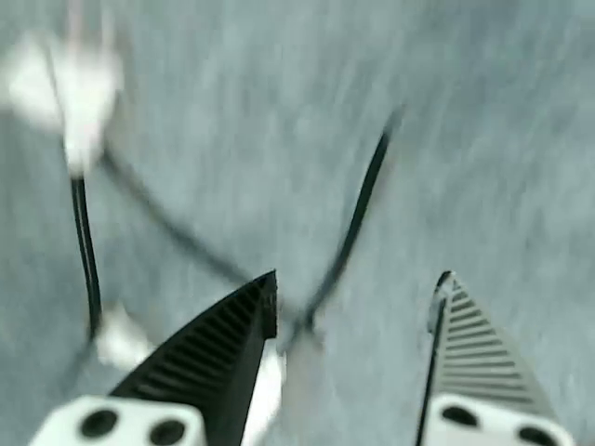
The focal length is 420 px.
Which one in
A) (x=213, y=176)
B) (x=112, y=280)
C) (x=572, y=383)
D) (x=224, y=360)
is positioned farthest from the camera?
(x=572, y=383)

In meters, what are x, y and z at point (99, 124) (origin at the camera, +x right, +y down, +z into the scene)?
(-0.080, -0.040, 0.171)

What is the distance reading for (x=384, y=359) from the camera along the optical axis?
0.22 meters

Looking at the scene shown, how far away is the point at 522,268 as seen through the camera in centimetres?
19.7

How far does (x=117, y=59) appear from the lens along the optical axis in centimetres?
16.0

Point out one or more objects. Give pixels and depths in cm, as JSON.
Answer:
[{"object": "blurred white plug", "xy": [70, 84], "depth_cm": 16.4}]

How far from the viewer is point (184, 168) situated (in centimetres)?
17.9

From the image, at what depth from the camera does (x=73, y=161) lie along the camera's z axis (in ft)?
0.59

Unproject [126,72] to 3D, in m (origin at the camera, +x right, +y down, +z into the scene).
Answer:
(-0.065, -0.058, 0.162)

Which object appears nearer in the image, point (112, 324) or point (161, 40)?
point (161, 40)

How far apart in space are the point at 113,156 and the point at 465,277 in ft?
0.55

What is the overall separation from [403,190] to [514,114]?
5.2cm

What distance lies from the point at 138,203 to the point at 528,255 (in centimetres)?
17.9

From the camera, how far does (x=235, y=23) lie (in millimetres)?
154

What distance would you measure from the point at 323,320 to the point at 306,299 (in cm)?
1.5

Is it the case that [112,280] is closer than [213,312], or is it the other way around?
[213,312]

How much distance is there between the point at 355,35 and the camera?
155mm

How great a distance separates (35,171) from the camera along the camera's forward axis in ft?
0.59
